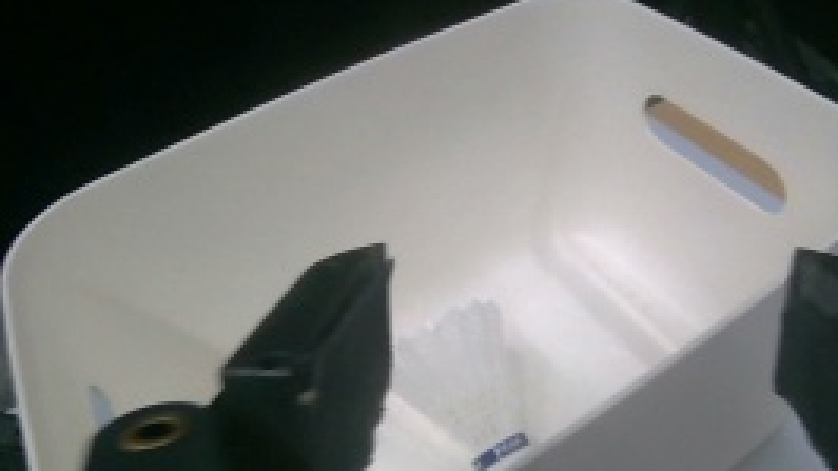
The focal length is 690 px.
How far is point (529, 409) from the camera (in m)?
0.332
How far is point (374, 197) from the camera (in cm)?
32.2
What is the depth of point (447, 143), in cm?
32.9
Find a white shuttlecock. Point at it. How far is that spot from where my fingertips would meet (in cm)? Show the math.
Where the fingertips would meet: at (572, 302), depth ≈ 11.2 cm
White shuttlecock: at (456, 380), depth ≈ 34.8 cm
Ahead = object depth - fingertip depth = 34.8 - 11.2 = 23.6 cm
Right of the fingertips ≈ -4.0 cm
Down from the fingertips ≈ 5.4 cm
Total distance = √(ahead² + right² + down²) = √(23.6² + (-4.0)² + 5.4²) = 24.5 cm
